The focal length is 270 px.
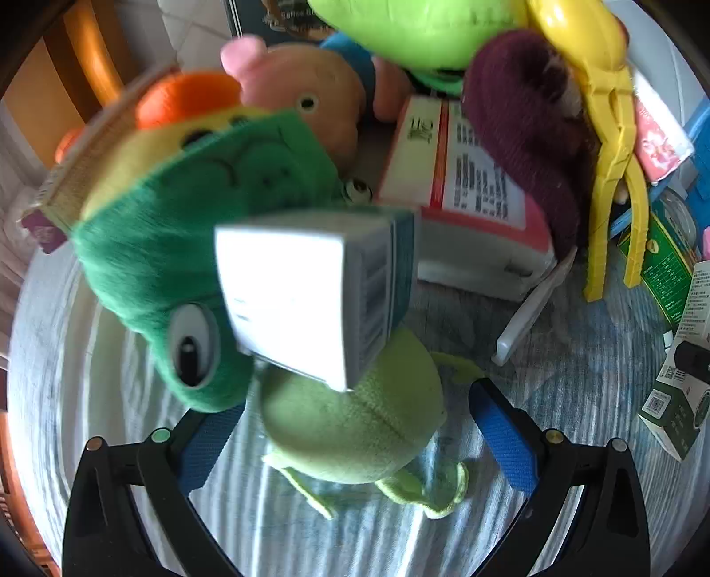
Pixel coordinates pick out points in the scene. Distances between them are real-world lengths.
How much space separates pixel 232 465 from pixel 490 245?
0.553ft

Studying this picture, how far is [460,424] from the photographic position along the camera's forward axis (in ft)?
0.393

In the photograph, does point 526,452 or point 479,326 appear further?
point 479,326

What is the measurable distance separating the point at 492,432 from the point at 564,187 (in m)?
0.114

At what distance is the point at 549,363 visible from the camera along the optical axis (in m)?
0.128

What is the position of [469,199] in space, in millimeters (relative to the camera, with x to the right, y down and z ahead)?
(53, -46, 111)

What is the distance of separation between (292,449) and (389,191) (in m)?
0.112

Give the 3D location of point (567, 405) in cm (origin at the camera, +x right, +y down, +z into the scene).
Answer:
(12.8, 6.3, 11.7)

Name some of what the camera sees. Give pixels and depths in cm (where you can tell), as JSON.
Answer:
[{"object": "frog plush", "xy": [346, 421], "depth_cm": 7.6}, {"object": "clip", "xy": [616, 177]}, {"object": "small box", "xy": [310, 289]}, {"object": "larger carton", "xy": [462, 177], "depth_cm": 11.7}]

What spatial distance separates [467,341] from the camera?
5.37 inches

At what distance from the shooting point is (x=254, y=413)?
0.418ft

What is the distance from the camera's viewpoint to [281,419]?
0.266 ft

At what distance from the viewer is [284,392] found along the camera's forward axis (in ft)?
0.272

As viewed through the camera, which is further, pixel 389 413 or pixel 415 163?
pixel 415 163

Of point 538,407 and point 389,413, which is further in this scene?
point 538,407

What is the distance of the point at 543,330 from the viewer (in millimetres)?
136

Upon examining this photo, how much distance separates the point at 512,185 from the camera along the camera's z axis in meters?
0.113

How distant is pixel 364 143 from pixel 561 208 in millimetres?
143
